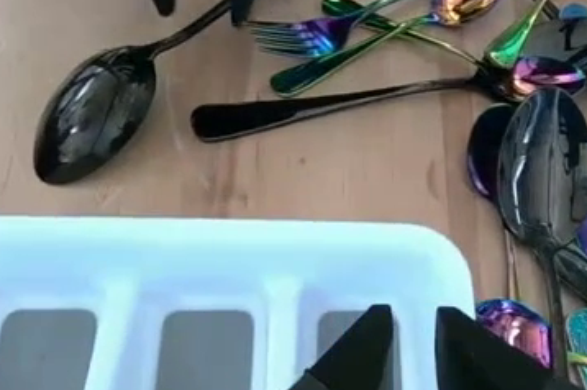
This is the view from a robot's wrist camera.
The lateral move that lines the hand up with the dark spoon near [97, 107] is 12.2 centimetres to the left.
The fingertips would draw even with the dark spoon near [97, 107] after a forward move of 12.9 centimetres.
Seen from the gripper's frame, the fingertips reach the dark handle near [222, 120] by moving 7.6 centimetres to the left, 2.0 centimetres up and 14.8 centimetres forward.
